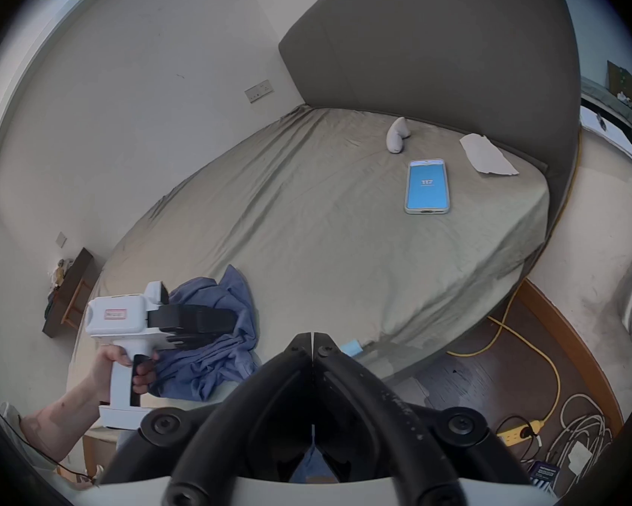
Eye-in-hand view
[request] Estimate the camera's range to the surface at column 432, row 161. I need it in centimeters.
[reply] 36.0 cm
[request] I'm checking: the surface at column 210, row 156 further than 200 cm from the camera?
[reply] no
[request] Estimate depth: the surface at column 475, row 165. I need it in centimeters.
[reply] 30.4 cm
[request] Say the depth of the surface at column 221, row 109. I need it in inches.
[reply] 43.4 in
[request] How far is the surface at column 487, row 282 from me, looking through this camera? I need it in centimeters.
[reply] 21.4 cm
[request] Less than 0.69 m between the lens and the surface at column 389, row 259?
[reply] yes
